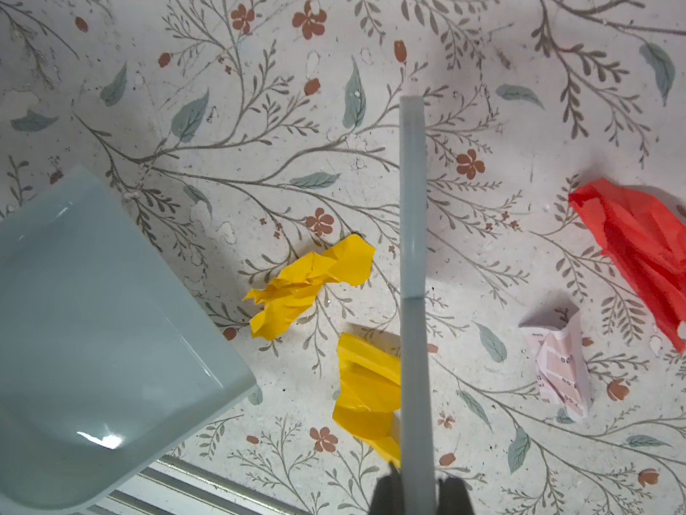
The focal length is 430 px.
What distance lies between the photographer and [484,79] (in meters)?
0.202

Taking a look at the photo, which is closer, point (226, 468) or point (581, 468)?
point (581, 468)

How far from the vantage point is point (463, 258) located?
0.226 metres

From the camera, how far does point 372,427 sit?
25.5cm

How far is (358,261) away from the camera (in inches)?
9.56

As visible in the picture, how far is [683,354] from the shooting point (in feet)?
0.653

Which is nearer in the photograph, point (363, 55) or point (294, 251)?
point (363, 55)

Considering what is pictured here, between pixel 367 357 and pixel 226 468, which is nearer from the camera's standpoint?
pixel 367 357

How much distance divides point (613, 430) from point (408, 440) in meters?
0.200

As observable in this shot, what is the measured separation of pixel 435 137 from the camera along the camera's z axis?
0.709 feet

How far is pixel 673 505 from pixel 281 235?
0.274 meters

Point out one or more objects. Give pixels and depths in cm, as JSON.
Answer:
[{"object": "pale blue dustpan", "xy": [48, 352], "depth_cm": 25.0}, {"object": "hand brush", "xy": [415, 285], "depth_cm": 11.5}]

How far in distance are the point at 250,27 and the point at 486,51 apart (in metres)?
0.121

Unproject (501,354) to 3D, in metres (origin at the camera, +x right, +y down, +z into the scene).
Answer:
(0.091, 0.052, 0.231)

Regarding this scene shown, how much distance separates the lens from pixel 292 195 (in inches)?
9.79

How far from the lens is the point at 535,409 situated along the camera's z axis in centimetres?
23.2

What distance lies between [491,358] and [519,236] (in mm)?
68

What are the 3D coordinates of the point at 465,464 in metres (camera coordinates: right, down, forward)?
(0.076, 0.120, 0.255)
